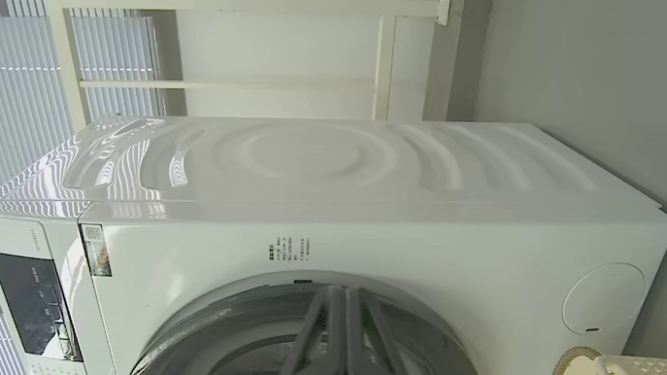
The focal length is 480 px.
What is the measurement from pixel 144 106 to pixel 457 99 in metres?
0.791

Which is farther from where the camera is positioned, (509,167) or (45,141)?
(45,141)

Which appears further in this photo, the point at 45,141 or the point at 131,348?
the point at 45,141

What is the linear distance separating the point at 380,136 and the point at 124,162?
0.354 m

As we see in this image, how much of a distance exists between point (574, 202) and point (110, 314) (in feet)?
1.764

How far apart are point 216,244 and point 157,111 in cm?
85.4

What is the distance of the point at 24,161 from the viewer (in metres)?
1.397

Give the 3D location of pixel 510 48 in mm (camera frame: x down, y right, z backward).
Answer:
(-293, 371, -1033)

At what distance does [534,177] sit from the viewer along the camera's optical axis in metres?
0.604

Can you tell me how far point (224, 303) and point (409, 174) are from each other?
0.894 feet

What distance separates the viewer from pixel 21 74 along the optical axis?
1.311 meters

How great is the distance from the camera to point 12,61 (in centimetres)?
129.9

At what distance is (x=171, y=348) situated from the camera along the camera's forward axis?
0.496 m

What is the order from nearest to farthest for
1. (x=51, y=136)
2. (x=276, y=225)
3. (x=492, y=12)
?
(x=276, y=225), (x=492, y=12), (x=51, y=136)

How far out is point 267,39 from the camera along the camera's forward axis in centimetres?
118.0

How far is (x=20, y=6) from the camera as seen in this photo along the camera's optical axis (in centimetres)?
125.2

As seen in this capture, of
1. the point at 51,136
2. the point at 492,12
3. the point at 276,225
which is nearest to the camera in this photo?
the point at 276,225

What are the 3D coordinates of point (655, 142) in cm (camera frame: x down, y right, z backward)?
(-5.6, 39.7, -59.3)

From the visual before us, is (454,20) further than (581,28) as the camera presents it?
Yes

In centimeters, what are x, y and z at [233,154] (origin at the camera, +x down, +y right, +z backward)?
(-4.3, -13.3, -63.8)

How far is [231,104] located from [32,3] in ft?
1.920

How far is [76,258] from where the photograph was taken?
1.620ft

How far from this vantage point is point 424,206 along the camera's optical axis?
524 millimetres
